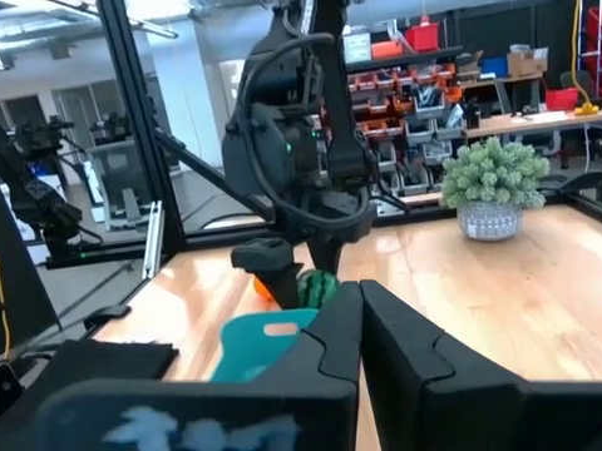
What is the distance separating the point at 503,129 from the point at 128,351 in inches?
84.61

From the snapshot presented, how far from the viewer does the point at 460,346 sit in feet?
0.221

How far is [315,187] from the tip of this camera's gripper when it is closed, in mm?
314

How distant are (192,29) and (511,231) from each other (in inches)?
189.30

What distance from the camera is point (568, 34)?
10.696ft

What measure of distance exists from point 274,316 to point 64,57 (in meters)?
4.841

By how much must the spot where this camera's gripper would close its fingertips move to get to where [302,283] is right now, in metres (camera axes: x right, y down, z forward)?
(-0.013, 0.044, 0.329)

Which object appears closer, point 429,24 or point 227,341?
point 227,341

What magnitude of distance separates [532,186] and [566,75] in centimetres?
339.5

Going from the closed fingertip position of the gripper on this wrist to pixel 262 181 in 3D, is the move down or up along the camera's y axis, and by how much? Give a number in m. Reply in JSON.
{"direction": "up", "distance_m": 0.057}

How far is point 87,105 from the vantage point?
434.1 cm

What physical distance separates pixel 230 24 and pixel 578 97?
12.256 feet

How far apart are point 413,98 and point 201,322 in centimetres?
186.6

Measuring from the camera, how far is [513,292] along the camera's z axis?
17.69 inches

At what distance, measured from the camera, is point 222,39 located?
15.221ft

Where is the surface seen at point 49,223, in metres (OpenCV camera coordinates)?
(-0.479, -0.004, 0.791)

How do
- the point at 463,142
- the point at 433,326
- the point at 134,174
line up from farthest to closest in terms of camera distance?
1. the point at 134,174
2. the point at 463,142
3. the point at 433,326

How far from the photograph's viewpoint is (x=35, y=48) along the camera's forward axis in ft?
13.726

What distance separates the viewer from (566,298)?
417 mm

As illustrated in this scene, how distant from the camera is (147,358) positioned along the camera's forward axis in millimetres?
436

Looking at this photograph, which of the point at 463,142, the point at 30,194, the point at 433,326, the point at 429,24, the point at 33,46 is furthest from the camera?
the point at 33,46

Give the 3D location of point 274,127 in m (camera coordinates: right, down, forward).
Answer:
(-0.022, -0.082, 0.341)

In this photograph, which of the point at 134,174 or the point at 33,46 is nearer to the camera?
the point at 134,174

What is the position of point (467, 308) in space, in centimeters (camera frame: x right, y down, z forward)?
(18.2, 9.1, 43.7)

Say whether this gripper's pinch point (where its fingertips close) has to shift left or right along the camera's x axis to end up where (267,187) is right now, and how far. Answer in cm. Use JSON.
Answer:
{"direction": "left", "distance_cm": 4.3}

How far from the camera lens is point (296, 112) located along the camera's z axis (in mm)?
381

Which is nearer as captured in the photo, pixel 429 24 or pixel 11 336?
pixel 429 24
